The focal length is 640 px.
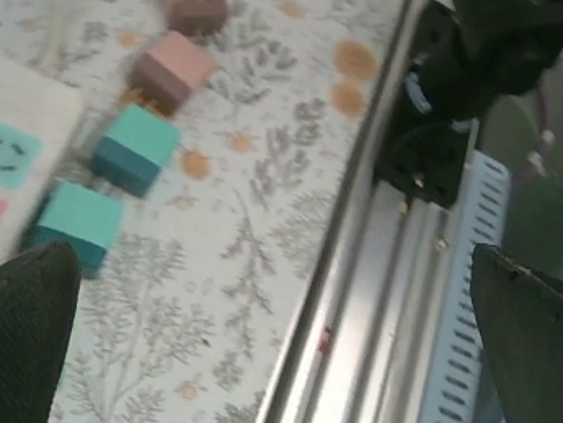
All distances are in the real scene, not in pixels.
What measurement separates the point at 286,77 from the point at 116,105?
0.135m

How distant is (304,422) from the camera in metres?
0.396

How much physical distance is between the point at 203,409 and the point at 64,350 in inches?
9.77

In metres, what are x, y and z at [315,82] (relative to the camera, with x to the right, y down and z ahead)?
(0.027, -0.101, 0.497)

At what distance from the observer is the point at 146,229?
0.402 m

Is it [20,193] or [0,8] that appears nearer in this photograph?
[20,193]

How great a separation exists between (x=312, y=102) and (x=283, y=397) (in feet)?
0.718

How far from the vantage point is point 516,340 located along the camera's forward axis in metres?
0.122

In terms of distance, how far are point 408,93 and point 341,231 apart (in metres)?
0.136

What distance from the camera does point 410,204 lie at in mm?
488

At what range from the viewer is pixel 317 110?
48.7 cm

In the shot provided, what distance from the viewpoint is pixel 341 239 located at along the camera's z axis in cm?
45.5

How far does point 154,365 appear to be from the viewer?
0.374m

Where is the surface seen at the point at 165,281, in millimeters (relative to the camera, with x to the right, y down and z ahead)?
(-71, 43, 394)

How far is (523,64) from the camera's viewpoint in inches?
16.54

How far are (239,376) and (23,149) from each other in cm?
18.4

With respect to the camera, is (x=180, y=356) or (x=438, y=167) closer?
(x=180, y=356)

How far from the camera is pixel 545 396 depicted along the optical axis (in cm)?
10.9

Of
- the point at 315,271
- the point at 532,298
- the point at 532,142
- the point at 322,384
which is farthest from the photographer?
the point at 532,142

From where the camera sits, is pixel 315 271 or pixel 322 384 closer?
pixel 322 384

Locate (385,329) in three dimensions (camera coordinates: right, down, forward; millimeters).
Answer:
(71, 79, 441)

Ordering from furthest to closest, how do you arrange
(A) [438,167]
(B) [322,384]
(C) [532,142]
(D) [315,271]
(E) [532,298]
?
(C) [532,142] > (A) [438,167] > (D) [315,271] > (B) [322,384] > (E) [532,298]

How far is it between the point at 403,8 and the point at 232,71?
0.192 metres
